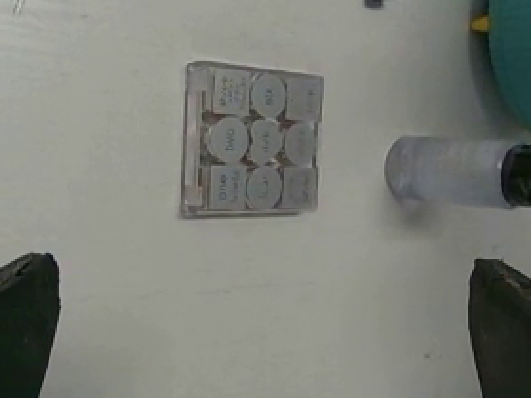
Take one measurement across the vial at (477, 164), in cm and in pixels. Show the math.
True size ≈ 3.1 cm
Edges: (475, 204), (479, 141)
Size in pixels = sqrt((479 - 475)^2 + (204 - 141)^2) = 63 px
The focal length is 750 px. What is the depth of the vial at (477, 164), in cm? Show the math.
Depth = focal length * true size / size in pixels = 750 * 3.1 / 63 = 36.9 cm
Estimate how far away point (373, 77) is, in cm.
39.5
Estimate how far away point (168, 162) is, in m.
0.316
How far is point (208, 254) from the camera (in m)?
0.333
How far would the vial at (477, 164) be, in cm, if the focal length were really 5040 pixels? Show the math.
Depth = focal length * true size / size in pixels = 5040 * 3.1 / 63 = 248.0 cm
